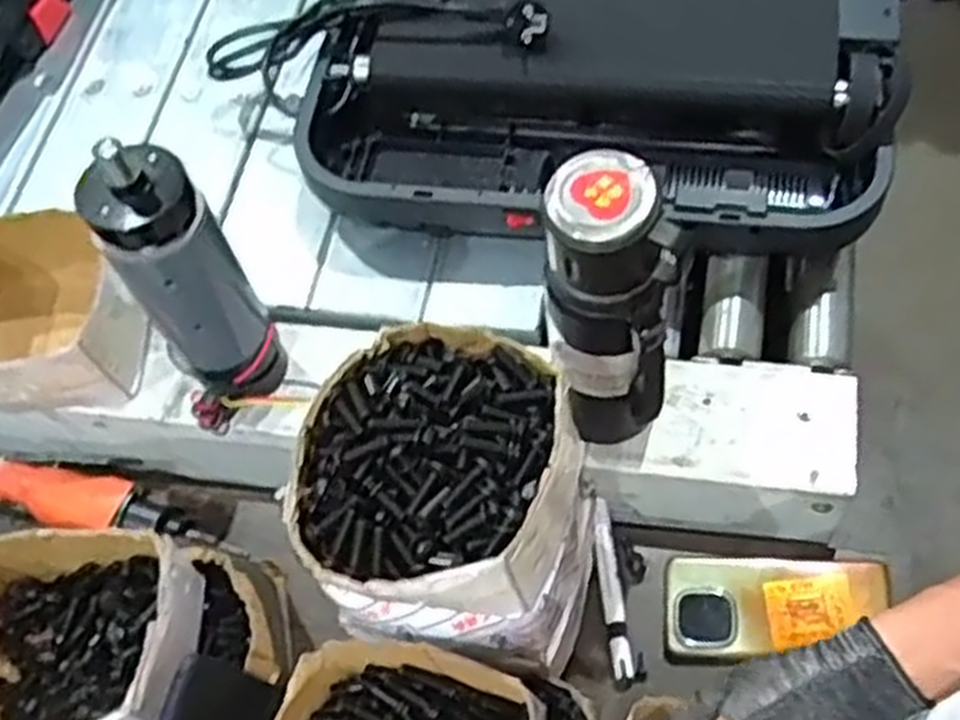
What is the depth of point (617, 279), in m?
0.60
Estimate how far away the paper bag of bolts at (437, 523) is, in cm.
57.3
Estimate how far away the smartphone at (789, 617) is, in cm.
73.3
